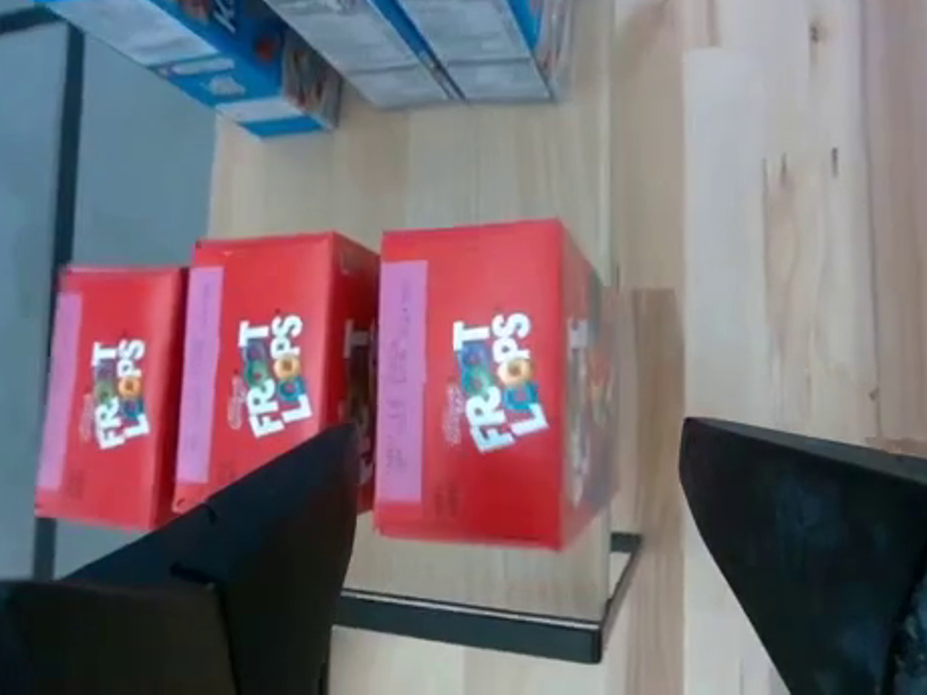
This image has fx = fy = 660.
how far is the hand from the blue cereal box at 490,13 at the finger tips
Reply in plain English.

The blue cereal box at 490,13 lies roughly 0.164 m from the fingertips.

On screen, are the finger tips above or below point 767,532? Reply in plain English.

In the picture, the finger tips are above point 767,532.

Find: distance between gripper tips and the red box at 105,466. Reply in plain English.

Measured at the fingertips, my distance to the red box at 105,466 is 0.125 m.

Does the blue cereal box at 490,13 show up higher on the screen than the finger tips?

Yes.

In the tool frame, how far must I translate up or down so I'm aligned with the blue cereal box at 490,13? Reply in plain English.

The up/down move of the end effector in its own frame that lines it up with the blue cereal box at 490,13 is 0.083 m up.

